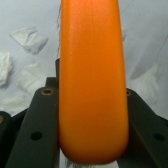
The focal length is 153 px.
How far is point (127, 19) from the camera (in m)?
0.28
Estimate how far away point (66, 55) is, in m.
0.07
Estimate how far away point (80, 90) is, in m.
0.06
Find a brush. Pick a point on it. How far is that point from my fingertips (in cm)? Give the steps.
Where the fingertips would meet: pixel (73, 77), depth ≈ 10.8 cm
Brush: pixel (93, 87), depth ≈ 6.3 cm
Forward = object depth - fingertip depth = 6.3 - 10.8 = -4.5 cm
Right of the fingertips ≈ 0.6 cm
Down from the fingertips ≈ 0.6 cm
Distance = √(forward² + right² + down²) = √((-4.5)² + 0.6² + 0.6²) = 4.6 cm
